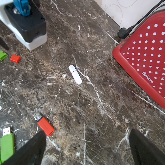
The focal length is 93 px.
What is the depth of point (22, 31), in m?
0.102
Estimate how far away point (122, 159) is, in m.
0.235
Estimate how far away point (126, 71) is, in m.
0.328
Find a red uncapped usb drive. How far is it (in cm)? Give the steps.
Position in the image: (45, 125)
Edges: (35, 114), (52, 133)
Size in the image = √((52 − 35)² + (133 − 114)²) = 25 px
Real size ≈ 5.4 cm
Distance from the camera = focal length × real size ÷ size in the image = 93 × 5.4 ÷ 25 = 20.1 cm
